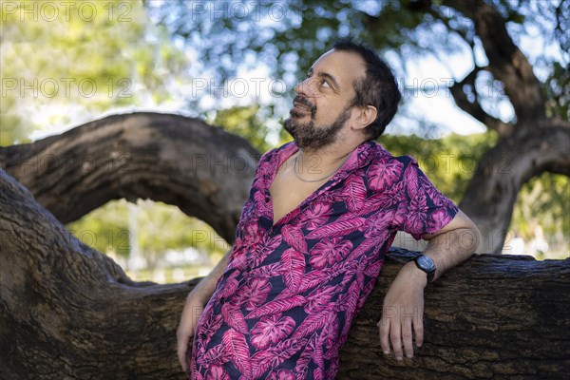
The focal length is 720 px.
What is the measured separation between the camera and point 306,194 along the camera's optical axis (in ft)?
9.15

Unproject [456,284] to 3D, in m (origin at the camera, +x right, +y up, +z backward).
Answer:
(0.65, -0.36, -2.73)

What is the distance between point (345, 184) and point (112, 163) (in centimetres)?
331

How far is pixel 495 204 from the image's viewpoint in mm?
6367

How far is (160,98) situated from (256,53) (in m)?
6.24

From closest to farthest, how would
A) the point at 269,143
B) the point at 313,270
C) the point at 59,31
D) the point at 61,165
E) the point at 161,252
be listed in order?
the point at 313,270 < the point at 61,165 < the point at 269,143 < the point at 59,31 < the point at 161,252

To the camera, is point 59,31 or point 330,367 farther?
point 59,31

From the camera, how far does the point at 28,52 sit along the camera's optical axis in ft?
51.6

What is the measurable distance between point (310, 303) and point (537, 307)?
0.80m

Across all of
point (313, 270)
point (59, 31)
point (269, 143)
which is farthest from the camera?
point (59, 31)

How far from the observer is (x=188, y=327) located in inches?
120

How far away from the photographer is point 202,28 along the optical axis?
8219 mm

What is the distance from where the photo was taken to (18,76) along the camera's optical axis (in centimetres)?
1559

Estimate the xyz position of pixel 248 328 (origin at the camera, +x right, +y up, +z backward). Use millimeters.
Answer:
(-129, -488, -2557)

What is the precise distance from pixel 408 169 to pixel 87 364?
5.97ft

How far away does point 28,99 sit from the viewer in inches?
656

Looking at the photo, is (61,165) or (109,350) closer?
(109,350)

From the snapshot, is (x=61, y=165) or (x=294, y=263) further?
(x=61, y=165)

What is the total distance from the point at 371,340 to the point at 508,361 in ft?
1.72

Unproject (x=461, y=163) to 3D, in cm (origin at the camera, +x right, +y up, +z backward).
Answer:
(223, 33, -917)

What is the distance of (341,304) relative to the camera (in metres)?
2.61

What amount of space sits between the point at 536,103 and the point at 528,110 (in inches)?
3.9

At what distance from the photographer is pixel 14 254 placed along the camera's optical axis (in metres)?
3.57
